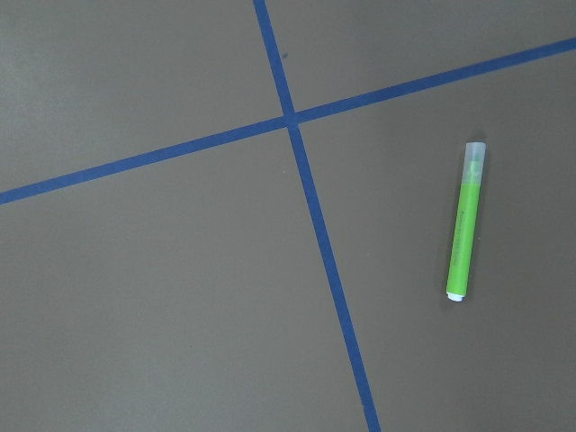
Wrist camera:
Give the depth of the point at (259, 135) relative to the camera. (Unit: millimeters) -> 365 mm
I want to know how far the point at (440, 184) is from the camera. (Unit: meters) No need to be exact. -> 0.36 m
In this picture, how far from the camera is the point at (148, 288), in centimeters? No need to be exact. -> 37 cm
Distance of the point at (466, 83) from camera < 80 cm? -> Yes
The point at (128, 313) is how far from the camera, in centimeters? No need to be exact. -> 37 cm
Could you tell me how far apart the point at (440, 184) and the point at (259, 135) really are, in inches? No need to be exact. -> 6 in
